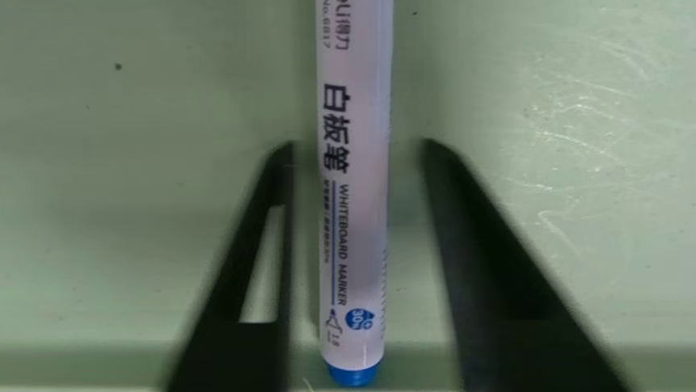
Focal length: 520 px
What's the camera's distance to the spot at (x=647, y=377)?
0.148 m.
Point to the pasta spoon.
Not visible.
What's the z-distance of the marker from the camera?
0.107 m.
